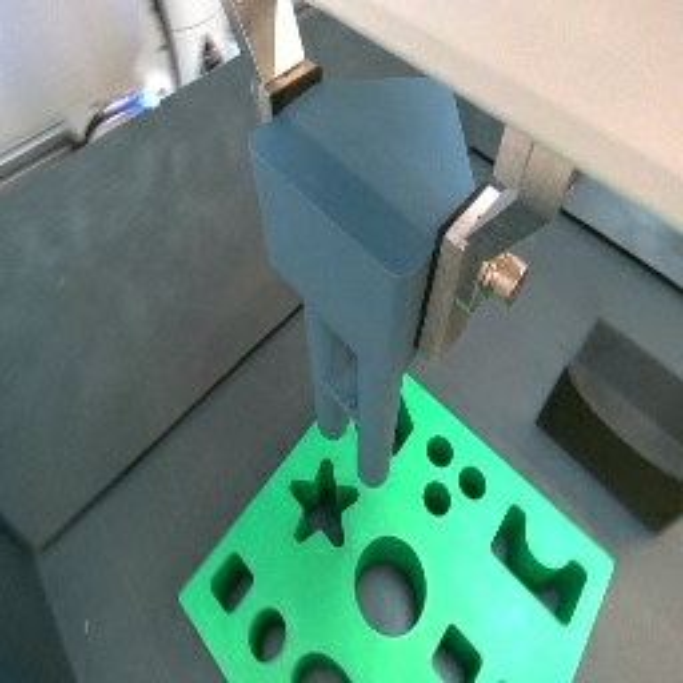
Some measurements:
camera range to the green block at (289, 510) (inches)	13
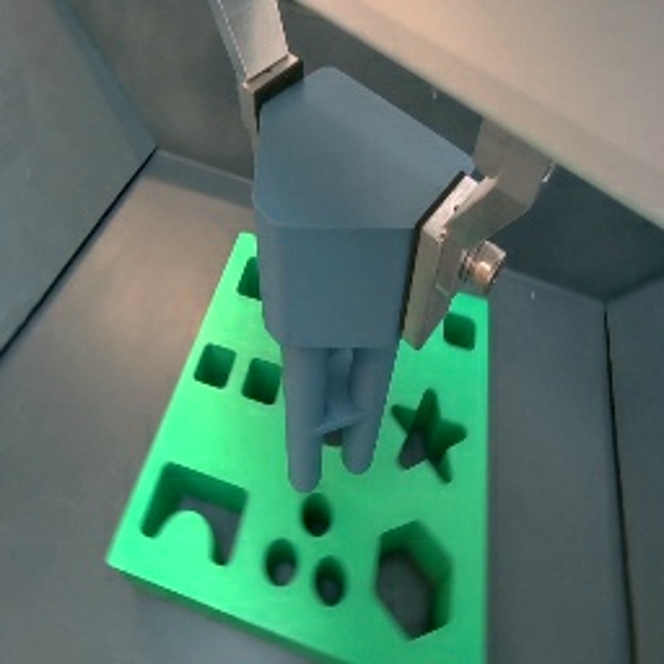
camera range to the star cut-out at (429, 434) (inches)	13
